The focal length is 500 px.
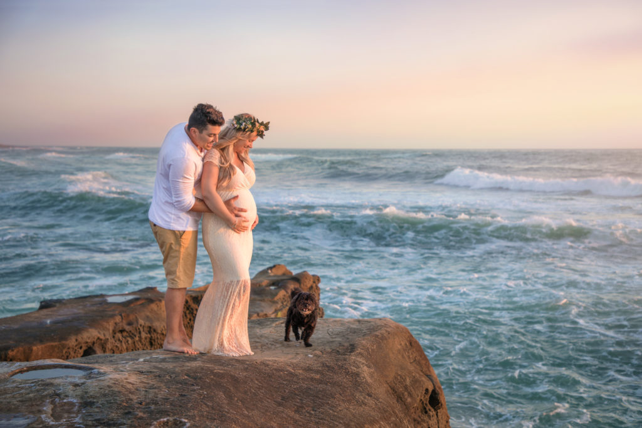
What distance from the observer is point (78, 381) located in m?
2.59

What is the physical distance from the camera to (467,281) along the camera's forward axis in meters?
10.3

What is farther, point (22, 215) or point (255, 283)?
point (22, 215)

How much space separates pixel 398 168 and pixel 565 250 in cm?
2684

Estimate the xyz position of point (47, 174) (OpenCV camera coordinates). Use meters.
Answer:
(-18.01, -2.60, 32.81)

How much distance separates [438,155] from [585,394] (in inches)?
2060

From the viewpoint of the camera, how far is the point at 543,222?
1573cm

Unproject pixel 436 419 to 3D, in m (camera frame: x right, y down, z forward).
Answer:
(0.96, 1.71, 4.15)

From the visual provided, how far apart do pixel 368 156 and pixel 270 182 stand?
93.8 ft

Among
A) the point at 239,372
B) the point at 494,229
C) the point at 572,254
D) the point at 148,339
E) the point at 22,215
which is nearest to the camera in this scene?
the point at 239,372

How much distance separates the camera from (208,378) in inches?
117

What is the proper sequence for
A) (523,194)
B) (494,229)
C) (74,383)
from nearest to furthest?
(74,383), (494,229), (523,194)

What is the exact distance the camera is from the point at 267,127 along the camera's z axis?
3.97 metres

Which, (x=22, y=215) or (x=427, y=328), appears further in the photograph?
(x=22, y=215)

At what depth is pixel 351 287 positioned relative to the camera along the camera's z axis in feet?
32.4

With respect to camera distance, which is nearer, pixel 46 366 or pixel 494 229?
pixel 46 366

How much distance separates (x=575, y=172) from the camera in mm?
33125

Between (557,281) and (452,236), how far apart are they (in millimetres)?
4946

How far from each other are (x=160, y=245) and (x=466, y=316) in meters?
5.95

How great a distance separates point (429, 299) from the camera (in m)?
9.20

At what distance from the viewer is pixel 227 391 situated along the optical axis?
113 inches

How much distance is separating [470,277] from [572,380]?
14.5ft

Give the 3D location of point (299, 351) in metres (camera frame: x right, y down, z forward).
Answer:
(-0.17, 1.10, 3.98)
